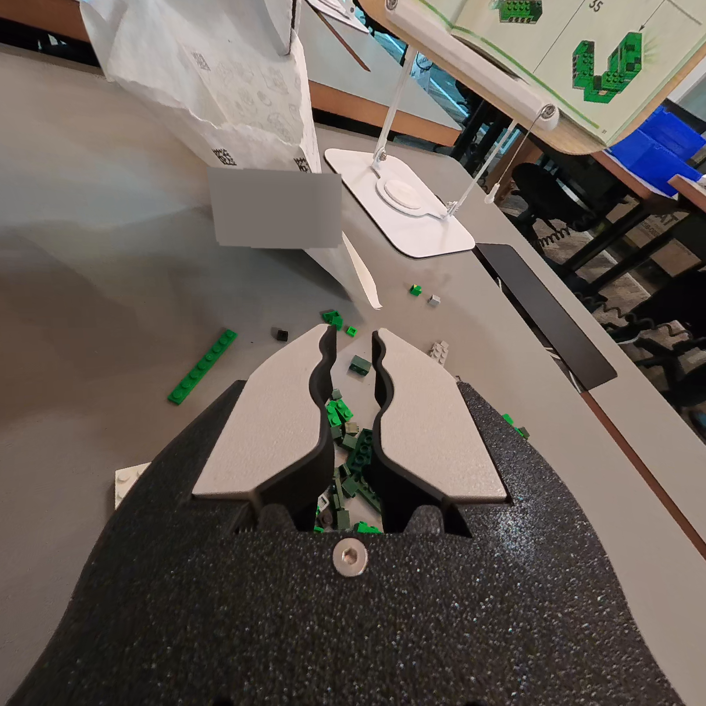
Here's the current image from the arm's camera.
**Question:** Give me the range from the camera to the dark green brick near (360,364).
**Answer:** 24.3cm

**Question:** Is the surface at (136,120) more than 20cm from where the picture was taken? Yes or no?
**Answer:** Yes

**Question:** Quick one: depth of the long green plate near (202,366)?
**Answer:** 19.8cm

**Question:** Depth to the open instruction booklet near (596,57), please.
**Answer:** 26.3cm

